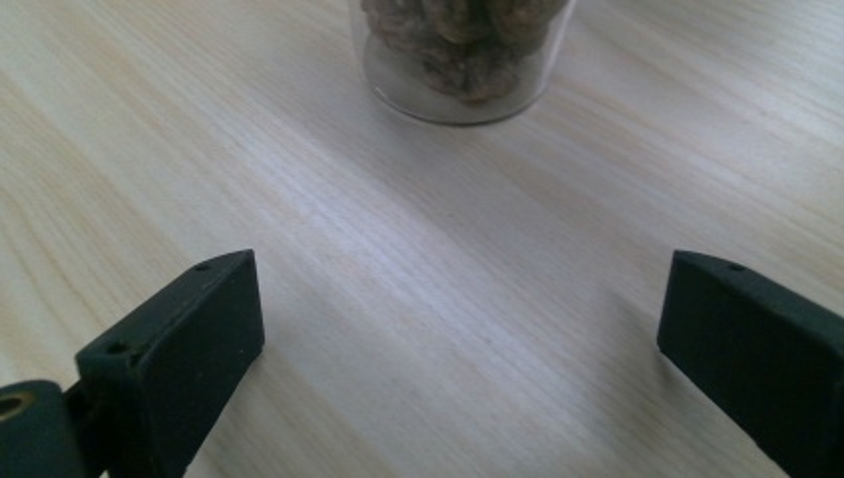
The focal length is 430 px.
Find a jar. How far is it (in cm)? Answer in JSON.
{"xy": [454, 54], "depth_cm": 11.3}
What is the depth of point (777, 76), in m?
0.145
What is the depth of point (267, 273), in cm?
10.8
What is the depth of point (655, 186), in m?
0.124
